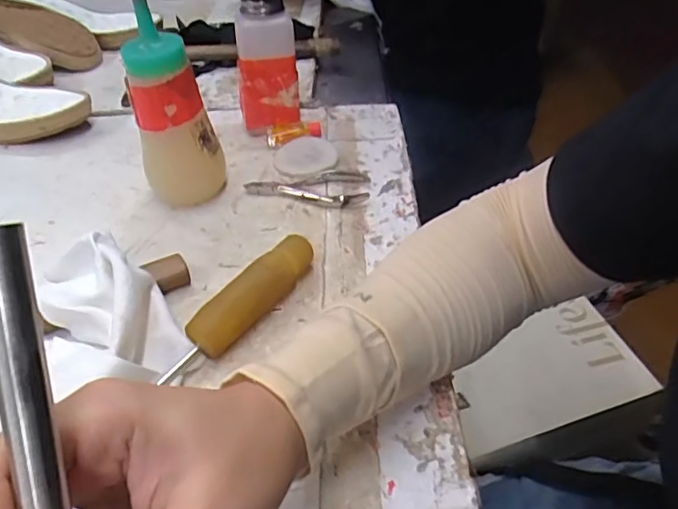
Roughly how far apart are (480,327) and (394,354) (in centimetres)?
6.7

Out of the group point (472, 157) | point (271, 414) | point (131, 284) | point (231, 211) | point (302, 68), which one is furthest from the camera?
point (472, 157)

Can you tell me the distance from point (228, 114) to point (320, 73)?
0.510ft

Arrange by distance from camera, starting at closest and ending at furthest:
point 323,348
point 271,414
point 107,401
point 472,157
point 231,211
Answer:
1. point 107,401
2. point 271,414
3. point 323,348
4. point 231,211
5. point 472,157

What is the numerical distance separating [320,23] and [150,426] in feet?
2.528

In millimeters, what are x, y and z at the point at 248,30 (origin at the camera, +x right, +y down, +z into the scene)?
(-81, -200, 488)

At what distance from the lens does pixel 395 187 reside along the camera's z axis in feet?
1.539

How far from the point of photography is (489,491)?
1.513 feet

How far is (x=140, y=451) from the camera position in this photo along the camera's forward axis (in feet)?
0.557

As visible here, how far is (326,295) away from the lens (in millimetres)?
367

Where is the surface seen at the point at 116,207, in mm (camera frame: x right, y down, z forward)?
(-187, -40, 454)

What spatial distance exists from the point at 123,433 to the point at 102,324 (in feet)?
0.599

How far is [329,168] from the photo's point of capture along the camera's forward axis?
0.484 meters

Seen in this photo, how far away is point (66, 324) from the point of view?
334 mm

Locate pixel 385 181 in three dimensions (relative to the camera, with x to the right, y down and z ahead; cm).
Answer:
(4.0, -6.3, 47.5)

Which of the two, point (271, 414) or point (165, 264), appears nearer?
point (271, 414)

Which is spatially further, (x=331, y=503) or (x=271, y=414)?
(x=331, y=503)

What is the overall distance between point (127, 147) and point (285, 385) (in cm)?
38.8

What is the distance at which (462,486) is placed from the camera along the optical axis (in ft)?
0.869

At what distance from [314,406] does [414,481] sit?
82mm

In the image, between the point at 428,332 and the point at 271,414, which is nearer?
the point at 271,414

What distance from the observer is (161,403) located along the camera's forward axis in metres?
0.179

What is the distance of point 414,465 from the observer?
27.4 centimetres
